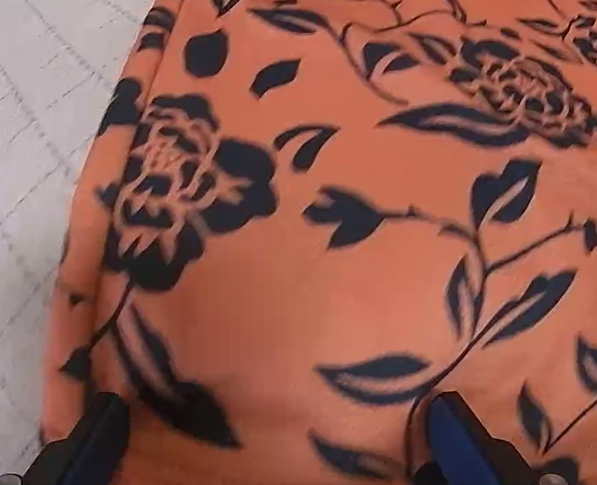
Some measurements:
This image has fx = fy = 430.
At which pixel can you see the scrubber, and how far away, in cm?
can't see any scrubber
please estimate depth for point (330,164)
I need it in cm.
14.2 cm
Where in the image can you see the orange floral cloth?
(414,192)
